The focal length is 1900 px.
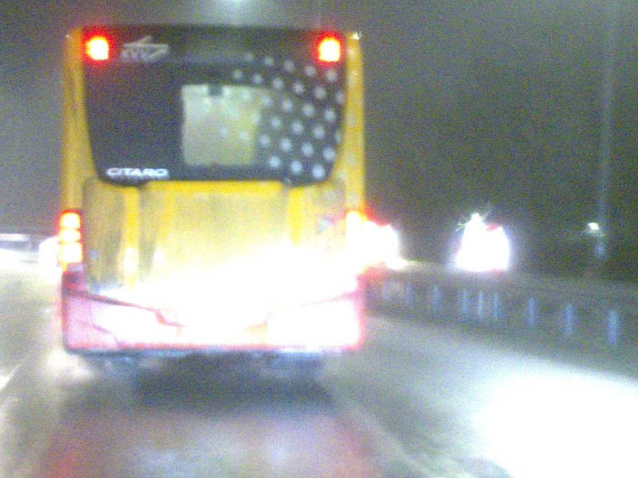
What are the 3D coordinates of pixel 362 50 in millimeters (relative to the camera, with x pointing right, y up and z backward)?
(345, 1495, -15071)

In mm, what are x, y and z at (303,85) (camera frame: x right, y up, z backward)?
(-124, 1211, -15070)

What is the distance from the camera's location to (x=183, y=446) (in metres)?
15.0

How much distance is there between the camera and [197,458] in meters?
15.0

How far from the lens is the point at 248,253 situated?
14968mm

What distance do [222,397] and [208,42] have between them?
9.23 feet

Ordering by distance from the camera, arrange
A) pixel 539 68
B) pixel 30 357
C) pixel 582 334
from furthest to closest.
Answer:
pixel 539 68 → pixel 582 334 → pixel 30 357

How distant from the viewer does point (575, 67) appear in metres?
52.6

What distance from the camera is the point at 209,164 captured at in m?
14.9

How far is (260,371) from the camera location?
1499cm

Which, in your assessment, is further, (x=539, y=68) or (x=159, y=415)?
(x=539, y=68)

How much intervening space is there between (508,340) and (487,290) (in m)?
2.95

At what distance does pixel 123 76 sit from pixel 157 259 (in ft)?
4.78

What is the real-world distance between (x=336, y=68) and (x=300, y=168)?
0.84m

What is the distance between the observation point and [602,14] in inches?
2223

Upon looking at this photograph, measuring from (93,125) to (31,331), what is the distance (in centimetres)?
169

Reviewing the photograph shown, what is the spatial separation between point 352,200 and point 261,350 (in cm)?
138

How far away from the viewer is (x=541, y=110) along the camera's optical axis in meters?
55.0

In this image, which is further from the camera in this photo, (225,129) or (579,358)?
(579,358)

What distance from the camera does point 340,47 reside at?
49.3 ft

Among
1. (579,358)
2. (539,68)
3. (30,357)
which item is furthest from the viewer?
(539,68)

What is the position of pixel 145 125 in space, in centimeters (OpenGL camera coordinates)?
(-137, 89, -1492)

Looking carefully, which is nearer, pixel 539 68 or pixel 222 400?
pixel 222 400
